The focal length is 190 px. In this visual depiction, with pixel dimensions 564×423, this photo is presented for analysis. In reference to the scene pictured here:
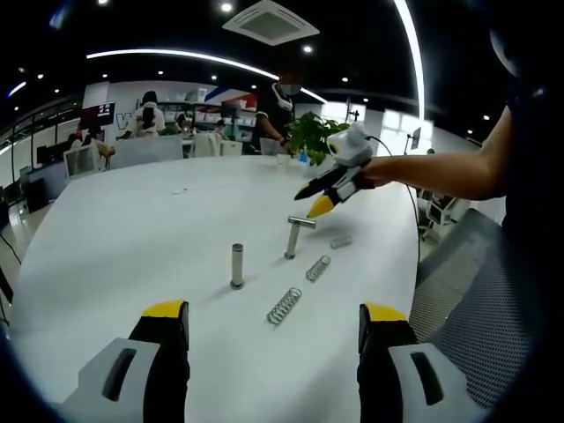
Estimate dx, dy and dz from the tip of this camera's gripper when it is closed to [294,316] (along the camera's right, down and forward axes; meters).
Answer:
(0.013, 0.048, 0.068)

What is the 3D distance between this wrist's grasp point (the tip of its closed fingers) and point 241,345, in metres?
0.08

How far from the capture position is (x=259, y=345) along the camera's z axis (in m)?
0.15

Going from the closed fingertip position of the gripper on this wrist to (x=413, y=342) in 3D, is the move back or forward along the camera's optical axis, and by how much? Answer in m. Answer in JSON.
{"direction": "back", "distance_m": 0.060}

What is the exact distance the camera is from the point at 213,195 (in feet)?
1.60

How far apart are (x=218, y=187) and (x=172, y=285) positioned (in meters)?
0.42

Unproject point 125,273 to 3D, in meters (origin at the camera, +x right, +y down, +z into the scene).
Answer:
(-0.208, 0.073, 0.180)

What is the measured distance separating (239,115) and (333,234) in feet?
13.60

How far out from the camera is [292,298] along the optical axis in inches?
7.94

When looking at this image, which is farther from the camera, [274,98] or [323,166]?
[274,98]

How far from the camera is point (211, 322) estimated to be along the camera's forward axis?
6.28 inches

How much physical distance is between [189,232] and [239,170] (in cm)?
57.6

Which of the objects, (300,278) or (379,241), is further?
(379,241)

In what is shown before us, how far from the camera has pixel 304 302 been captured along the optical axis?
0.672ft

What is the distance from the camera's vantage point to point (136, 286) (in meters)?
0.17

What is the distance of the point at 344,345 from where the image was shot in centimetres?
15.1

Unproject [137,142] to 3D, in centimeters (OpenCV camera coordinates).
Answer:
(-84.4, -45.6, 79.7)

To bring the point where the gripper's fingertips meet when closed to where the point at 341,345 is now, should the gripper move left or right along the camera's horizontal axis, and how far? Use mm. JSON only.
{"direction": "right", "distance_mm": 60}

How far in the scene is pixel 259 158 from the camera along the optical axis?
4.219ft

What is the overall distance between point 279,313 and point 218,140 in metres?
2.98

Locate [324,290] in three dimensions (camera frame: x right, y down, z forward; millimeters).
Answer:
(59, 93, 227)

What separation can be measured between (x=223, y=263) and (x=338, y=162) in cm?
29.1

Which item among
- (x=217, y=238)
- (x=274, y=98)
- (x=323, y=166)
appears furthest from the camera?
(x=274, y=98)

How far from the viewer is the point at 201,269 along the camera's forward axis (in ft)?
0.75

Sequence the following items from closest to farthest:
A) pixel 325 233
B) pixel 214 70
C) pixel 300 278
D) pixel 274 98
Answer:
pixel 300 278
pixel 325 233
pixel 274 98
pixel 214 70

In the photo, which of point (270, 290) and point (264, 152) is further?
point (264, 152)

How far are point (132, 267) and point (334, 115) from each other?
19.569 feet
